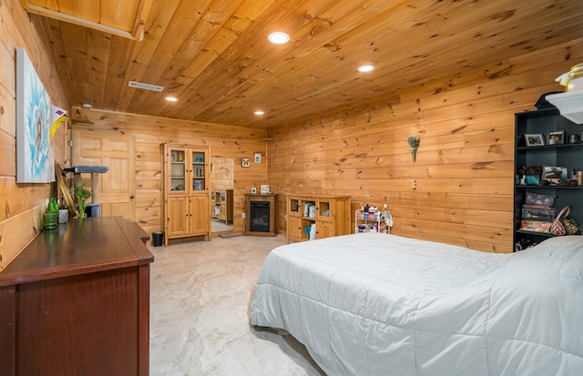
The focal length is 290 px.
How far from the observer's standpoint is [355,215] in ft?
14.2

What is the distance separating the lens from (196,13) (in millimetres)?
2055

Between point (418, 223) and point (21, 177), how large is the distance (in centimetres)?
373

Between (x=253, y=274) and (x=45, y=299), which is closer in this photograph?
(x=45, y=299)

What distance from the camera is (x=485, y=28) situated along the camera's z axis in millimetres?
2252

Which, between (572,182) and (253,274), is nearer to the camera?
(572,182)

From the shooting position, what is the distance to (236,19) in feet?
6.98

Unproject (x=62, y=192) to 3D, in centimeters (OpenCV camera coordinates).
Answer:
(-212, 4, 266)

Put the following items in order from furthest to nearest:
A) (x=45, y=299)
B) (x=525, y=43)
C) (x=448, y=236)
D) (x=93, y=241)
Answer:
(x=448, y=236)
(x=525, y=43)
(x=93, y=241)
(x=45, y=299)

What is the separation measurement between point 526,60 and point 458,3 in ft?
4.41

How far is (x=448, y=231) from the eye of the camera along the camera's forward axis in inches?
132

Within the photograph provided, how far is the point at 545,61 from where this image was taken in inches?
103

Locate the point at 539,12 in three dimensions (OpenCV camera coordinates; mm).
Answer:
(1750, -1240, 2025)

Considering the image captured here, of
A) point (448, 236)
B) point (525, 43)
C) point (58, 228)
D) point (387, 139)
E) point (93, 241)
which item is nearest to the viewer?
point (93, 241)

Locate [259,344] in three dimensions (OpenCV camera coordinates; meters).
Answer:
(-0.24, 1.16, 2.13)

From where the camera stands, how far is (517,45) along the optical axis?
8.34 feet

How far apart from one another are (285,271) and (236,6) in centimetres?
189

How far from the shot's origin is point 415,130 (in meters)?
3.68

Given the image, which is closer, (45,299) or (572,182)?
(45,299)

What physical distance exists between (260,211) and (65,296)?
5118 mm

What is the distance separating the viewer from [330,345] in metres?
1.69

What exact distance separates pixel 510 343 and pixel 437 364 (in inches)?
12.0

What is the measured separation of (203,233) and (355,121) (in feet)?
11.7
